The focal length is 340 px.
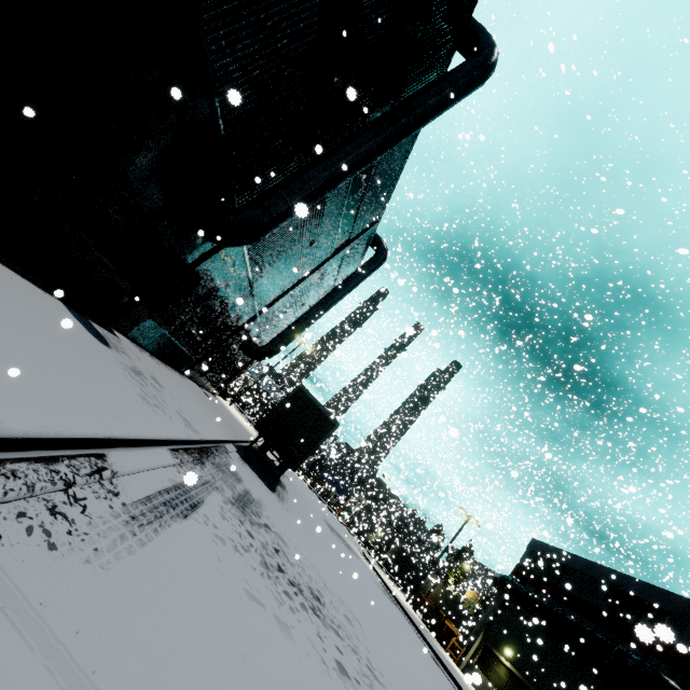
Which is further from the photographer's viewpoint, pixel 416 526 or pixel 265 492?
pixel 416 526

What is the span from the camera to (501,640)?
23.7 m

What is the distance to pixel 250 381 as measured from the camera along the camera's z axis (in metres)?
73.4

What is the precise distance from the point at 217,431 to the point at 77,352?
736 cm

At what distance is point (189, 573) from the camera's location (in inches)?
152

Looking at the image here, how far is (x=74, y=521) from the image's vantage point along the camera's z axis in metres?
2.95

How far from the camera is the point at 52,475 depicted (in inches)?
118

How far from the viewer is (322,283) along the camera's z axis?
968 inches

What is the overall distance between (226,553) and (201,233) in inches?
244

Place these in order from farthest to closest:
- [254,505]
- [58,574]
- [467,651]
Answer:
[467,651]
[254,505]
[58,574]

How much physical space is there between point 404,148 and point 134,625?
61.7 ft

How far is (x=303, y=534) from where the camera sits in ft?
42.9

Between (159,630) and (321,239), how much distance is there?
17036 mm

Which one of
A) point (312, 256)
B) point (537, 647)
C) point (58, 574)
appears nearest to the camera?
point (58, 574)

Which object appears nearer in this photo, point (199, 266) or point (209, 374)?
point (199, 266)

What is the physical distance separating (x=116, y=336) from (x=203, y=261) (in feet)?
11.1

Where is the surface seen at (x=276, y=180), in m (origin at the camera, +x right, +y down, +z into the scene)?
(-2.19, -5.26, 11.04)

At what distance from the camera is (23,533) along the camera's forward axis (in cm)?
239

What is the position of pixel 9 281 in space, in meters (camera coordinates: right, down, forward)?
(-5.24, -0.98, 5.39)

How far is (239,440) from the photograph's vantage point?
16734mm

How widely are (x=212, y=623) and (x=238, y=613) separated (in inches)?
26.8

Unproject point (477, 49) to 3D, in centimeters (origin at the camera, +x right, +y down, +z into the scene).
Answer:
(467, -1047, 1220)
